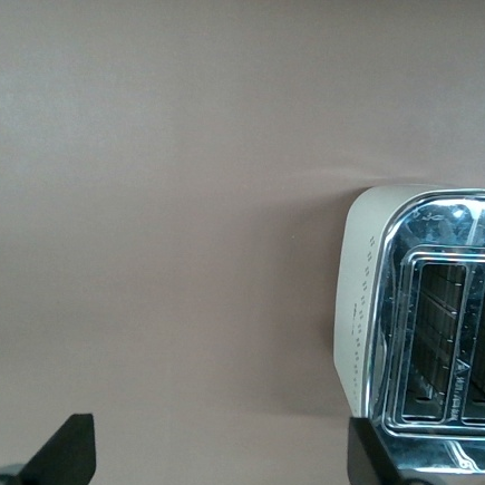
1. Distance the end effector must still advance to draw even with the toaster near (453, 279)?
I'd say 7.9 inches.
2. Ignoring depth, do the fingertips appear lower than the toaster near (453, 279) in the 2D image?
Yes.
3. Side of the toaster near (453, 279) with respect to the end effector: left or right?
The answer is right.
